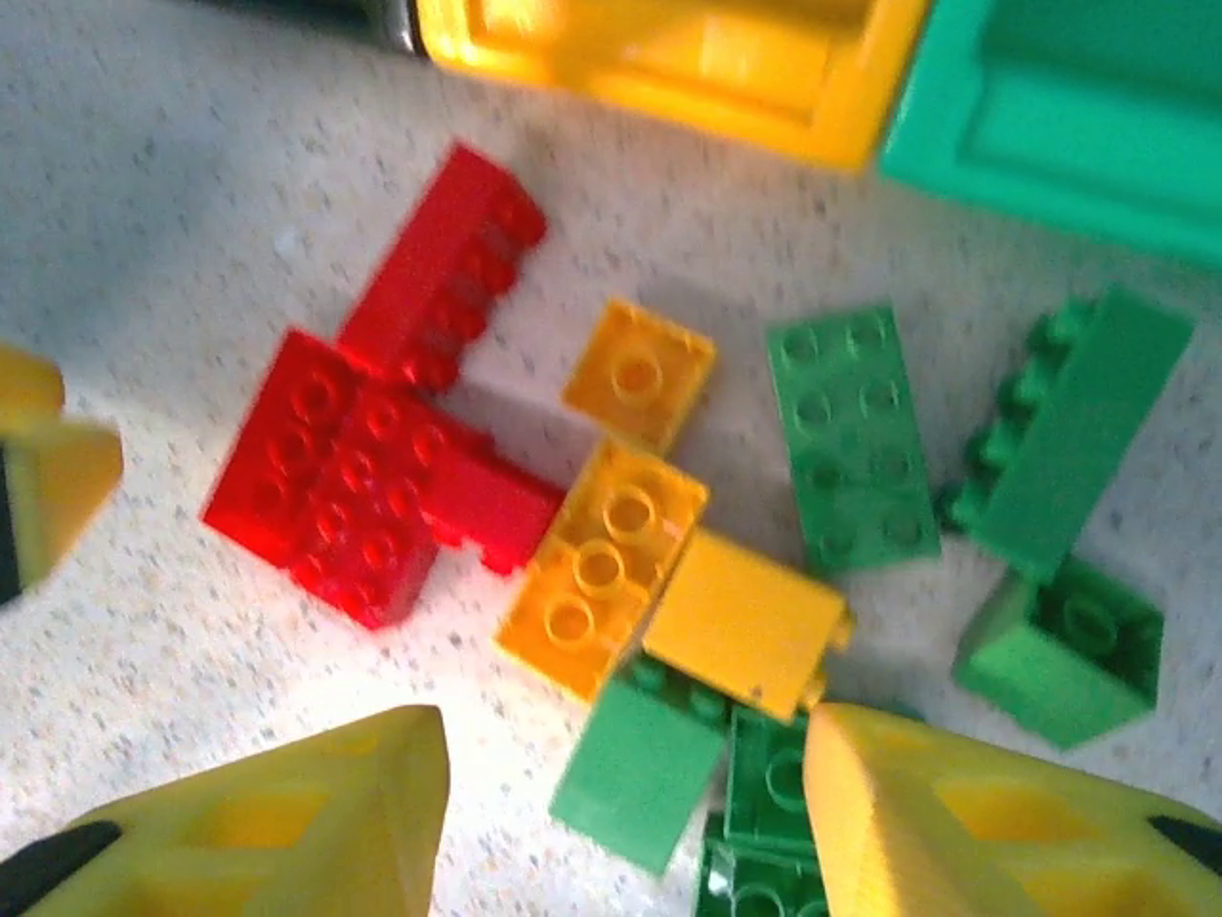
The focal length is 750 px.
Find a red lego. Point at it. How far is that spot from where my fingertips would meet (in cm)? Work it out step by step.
Where the fingertips would meet: at (624, 744), depth ≈ 9.3 cm
Red lego: at (455, 256), depth ≈ 19.4 cm
Ahead = object depth - fingertip depth = 19.4 - 9.3 = 10.1 cm
Right of the fingertips ≈ -4.3 cm
Down from the fingertips ≈ -8.9 cm
Total distance = sqrt(ahead^2 + right^2 + down^2) = sqrt(10.1^2 + (-4.3)^2 + (-8.9)^2) = 14.1 cm
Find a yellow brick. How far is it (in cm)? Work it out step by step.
Position in the image: (739, 621)
Opposite edges: (669, 587), (819, 662)
Apparent span = sqrt((819 - 669)^2 + (662 - 587)^2) = 168 px
Physical span ≈ 3.8 cm
Distance from the camera = focal length * physical span / apparent span = 750 * 3.8 / 168 = 17.0 cm
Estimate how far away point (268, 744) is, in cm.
23.4
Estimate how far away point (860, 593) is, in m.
0.200
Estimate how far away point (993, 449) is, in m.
0.170
